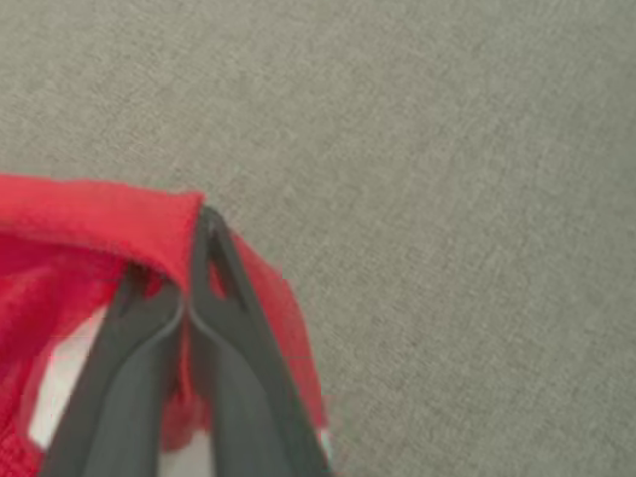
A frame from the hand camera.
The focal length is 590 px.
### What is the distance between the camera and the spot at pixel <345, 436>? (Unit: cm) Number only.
19.6

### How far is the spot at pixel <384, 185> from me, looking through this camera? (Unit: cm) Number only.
23.2

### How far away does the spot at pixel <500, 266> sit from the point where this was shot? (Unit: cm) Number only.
22.6

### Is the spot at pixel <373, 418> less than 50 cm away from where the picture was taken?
Yes.

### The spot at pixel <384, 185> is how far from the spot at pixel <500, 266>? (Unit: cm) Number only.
4.8

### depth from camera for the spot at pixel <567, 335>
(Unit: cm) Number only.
22.1

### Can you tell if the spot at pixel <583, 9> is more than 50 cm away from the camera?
No.

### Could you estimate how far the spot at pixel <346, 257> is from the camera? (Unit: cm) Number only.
22.0

